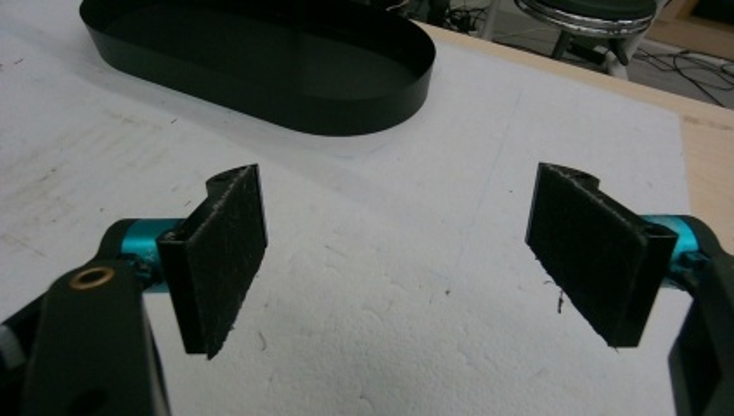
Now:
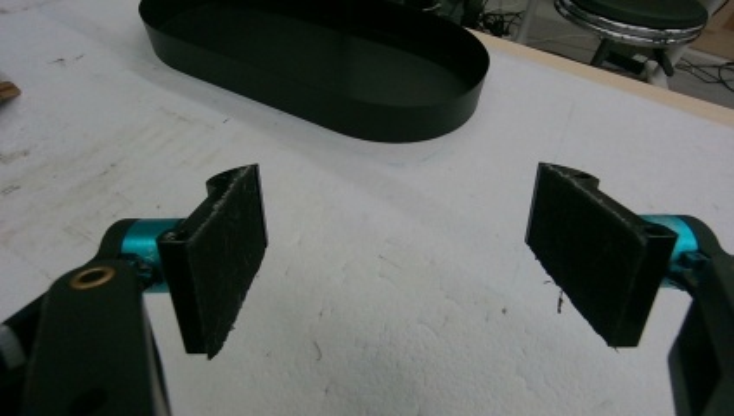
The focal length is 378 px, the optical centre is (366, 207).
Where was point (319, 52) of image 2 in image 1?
[271, 50]
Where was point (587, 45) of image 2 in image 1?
[550, 39]
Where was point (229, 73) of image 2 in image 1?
[176, 73]
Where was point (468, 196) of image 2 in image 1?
[415, 184]
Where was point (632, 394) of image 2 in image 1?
[567, 362]
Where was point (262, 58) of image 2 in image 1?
[212, 57]
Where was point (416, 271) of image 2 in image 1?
[362, 259]
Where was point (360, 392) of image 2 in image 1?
[304, 379]
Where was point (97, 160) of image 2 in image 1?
[37, 165]
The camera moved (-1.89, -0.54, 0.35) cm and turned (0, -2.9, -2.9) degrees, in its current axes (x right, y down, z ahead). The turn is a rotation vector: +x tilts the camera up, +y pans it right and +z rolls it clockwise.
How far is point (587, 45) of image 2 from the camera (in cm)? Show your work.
In image 1: (550, 39)
Lens distortion: small
Without the rotation = (550, 39) rotated by (0, 2.9, 2.9) degrees = (583, 45)
Shift in x = 583 - 587 = -4 px, too small to triangulate
Depth ≈ 184.3 cm
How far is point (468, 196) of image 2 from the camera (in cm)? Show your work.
In image 1: (415, 184)
Lens distortion: small
Without the rotation = (415, 184) rotated by (0, 2.9, 2.9) degrees = (436, 187)
Shift in x = 436 - 468 = -32 px
Pixels from centre = 436 - 366 = 70 px
Depth = (focal length * move right - pixels from centre * move ahead) / shift = (378 * (-1.89) - 70 * 0.35) / (-32) = (-714.42 - 24.5) / (-32) = -738.92 / (-32) = 23.1 cm
